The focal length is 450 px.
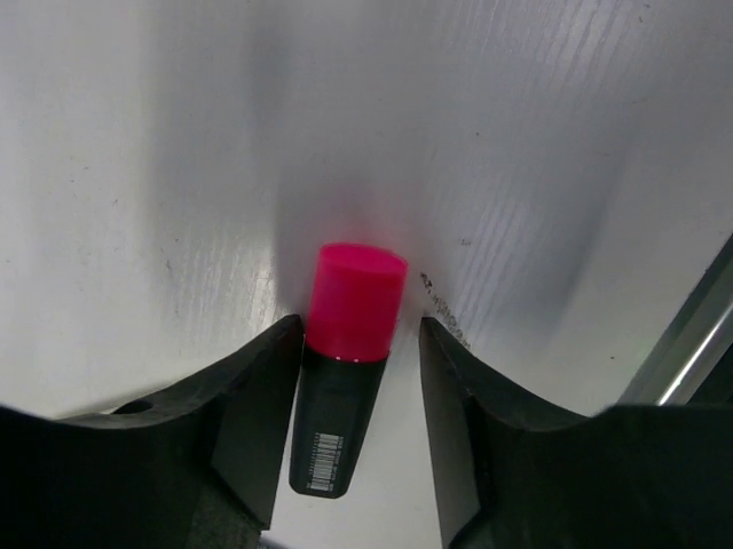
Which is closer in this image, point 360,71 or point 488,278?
point 360,71

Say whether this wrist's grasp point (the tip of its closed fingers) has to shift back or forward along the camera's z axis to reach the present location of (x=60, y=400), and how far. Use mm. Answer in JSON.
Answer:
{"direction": "forward", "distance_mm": 18}

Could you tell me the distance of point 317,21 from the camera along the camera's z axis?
10.9 centimetres

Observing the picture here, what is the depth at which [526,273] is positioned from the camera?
0.14 metres

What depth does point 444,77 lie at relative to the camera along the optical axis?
0.11 meters

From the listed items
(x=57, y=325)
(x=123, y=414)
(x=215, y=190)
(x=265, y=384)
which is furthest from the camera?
(x=57, y=325)

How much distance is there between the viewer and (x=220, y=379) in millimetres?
92

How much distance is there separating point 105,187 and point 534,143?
12.2cm

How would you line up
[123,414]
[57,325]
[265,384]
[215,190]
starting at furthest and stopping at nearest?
[57,325], [215,190], [265,384], [123,414]

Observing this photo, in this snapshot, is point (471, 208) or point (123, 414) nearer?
point (123, 414)

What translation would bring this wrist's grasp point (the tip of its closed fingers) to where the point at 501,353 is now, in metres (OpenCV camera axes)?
(0.048, 0.009, 0.003)

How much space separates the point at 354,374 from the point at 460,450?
0.06 metres

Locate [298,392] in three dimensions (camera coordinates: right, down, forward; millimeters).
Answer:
(-26, 41, 151)

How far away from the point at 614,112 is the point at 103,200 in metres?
0.14

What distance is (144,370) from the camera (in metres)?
0.16

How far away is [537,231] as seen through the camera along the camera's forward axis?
0.434 ft

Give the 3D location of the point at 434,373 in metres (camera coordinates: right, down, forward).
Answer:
(0.015, 0.026, 0.116)

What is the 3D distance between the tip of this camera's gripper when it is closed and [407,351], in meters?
0.02

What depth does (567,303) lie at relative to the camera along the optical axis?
0.469ft

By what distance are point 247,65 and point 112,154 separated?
0.05 meters

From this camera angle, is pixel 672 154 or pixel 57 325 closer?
pixel 672 154

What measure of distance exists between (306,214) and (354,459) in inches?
3.58

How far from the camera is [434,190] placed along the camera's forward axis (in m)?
0.13

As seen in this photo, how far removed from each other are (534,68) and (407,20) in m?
0.03

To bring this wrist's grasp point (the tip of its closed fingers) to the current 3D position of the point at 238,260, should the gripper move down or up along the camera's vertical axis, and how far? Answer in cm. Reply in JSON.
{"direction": "up", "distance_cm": 2.3}

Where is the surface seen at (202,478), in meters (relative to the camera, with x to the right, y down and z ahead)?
(-0.027, 0.032, 0.069)

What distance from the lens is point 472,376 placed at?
0.09 m
